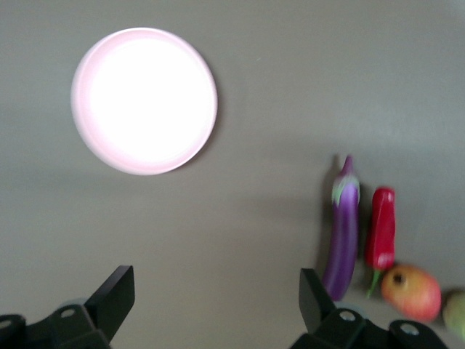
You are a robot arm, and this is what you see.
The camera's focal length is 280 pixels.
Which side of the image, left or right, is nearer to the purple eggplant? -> right
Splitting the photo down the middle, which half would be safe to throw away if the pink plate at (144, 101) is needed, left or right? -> right
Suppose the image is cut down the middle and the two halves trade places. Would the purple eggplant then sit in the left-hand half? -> yes
